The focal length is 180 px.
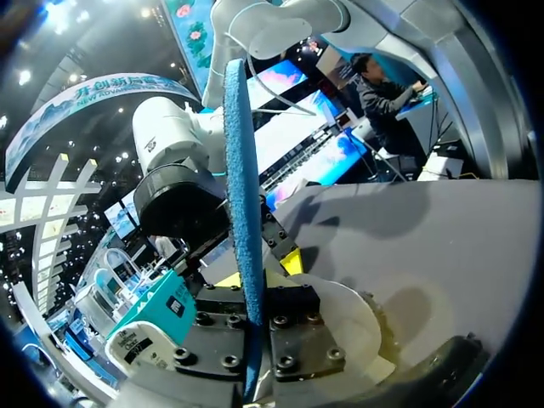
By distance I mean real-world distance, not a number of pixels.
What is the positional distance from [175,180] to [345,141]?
259.8cm

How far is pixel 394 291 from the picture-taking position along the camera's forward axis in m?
0.142

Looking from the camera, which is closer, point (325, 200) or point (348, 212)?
point (348, 212)

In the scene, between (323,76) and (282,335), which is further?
(323,76)

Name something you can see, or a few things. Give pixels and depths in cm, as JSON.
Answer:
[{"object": "insole", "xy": [242, 213], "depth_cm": 6.1}]

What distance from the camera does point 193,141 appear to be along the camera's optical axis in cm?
20.6

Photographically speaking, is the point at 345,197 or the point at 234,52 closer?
the point at 234,52

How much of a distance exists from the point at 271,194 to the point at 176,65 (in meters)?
4.511

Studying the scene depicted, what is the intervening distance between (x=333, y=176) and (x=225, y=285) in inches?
96.37

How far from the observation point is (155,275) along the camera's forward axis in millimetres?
4393

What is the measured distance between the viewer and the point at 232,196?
0.061 m

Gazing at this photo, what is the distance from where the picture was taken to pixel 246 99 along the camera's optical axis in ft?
0.198

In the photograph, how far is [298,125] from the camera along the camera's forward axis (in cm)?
230.2

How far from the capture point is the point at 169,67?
323.6 centimetres

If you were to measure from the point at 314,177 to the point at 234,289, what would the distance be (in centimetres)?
235.8

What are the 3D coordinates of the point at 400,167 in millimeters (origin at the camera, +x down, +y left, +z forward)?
(-324, -1227, 1279)

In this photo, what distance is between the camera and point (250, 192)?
0.061 metres

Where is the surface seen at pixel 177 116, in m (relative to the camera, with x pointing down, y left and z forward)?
(-0.131, 0.134, 0.226)
